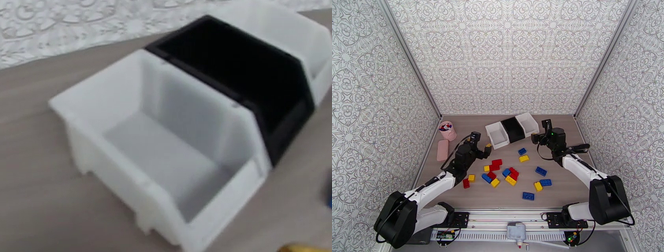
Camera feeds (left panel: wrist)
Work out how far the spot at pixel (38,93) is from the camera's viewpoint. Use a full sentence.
Judging by eye, the spot at pixel (38,93) is 41cm from the camera.
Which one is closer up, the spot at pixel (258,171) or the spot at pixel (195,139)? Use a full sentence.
Comparing the spot at pixel (258,171) and the spot at pixel (195,139), the smaller distance from the camera belongs to the spot at pixel (258,171).
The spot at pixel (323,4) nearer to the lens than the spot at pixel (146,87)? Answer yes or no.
no
